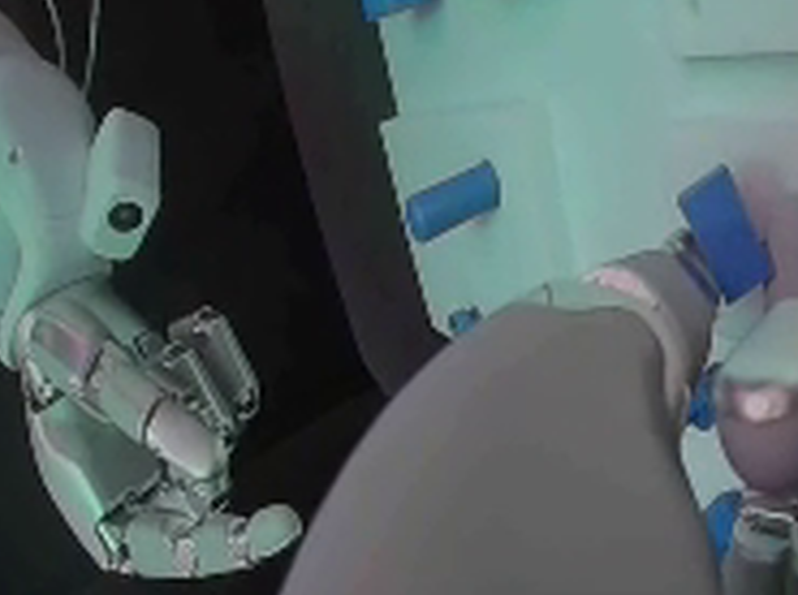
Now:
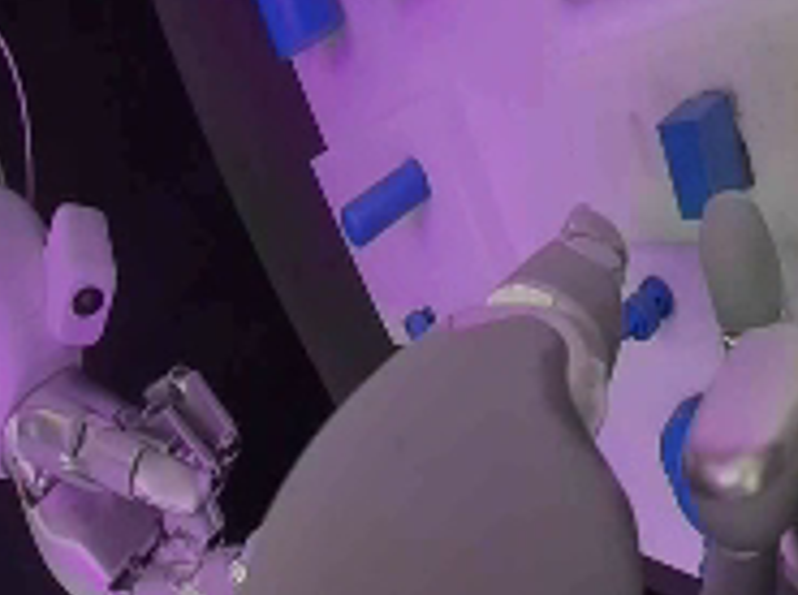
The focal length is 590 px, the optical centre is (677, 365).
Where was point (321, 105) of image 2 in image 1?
[401, 77]
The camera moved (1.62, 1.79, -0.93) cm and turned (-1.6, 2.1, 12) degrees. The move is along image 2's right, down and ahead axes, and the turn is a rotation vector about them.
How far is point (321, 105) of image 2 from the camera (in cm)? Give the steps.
In image 1: (401, 77)
Lens distortion: too large to triangulate
Depth ≈ 28.1 cm
